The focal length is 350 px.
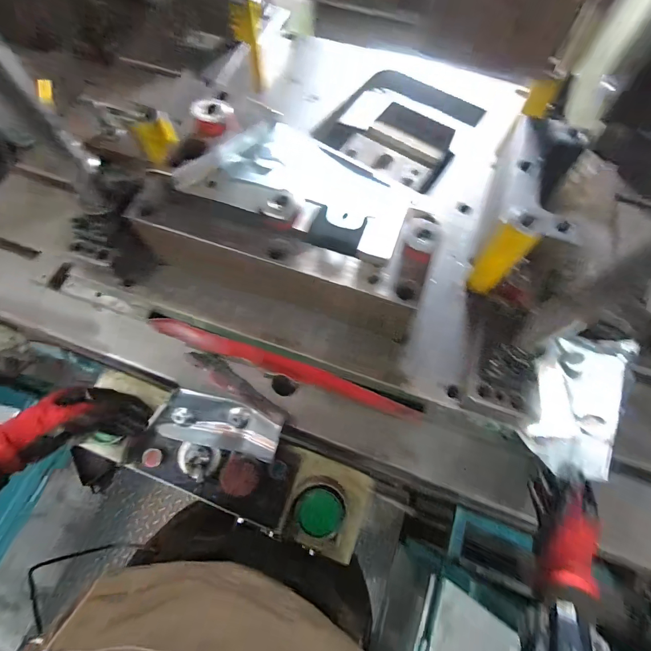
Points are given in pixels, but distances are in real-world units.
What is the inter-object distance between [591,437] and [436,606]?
63.9cm

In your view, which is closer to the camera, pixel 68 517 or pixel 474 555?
pixel 474 555

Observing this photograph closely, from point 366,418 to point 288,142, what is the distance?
0.43 meters

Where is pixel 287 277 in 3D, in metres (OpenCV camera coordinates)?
(-0.054, -0.067, 0.495)

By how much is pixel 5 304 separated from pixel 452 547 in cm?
115.9

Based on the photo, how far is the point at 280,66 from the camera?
77.1 cm

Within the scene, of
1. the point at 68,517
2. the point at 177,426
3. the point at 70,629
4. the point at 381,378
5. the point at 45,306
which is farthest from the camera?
the point at 68,517

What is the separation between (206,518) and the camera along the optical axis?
60.3cm

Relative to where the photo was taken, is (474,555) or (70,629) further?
(474,555)

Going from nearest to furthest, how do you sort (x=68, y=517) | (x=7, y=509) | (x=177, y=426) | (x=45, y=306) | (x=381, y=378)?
(x=381, y=378), (x=177, y=426), (x=45, y=306), (x=7, y=509), (x=68, y=517)

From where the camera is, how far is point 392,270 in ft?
1.38

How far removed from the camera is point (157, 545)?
573 mm

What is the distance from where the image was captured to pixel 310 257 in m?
0.43

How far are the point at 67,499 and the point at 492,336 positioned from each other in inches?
66.57

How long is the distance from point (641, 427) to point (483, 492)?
0.39m

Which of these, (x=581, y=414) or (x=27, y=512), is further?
(x=27, y=512)

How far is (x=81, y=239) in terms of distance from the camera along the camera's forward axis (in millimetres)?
471

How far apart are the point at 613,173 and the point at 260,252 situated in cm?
77.9

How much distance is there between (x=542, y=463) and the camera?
51.5 cm

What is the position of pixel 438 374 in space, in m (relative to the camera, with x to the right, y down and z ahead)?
(0.153, 0.067, 0.477)

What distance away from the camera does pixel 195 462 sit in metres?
0.56

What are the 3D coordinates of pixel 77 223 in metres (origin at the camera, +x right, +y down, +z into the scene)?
(-0.336, -0.138, 0.480)

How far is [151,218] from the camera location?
451 mm
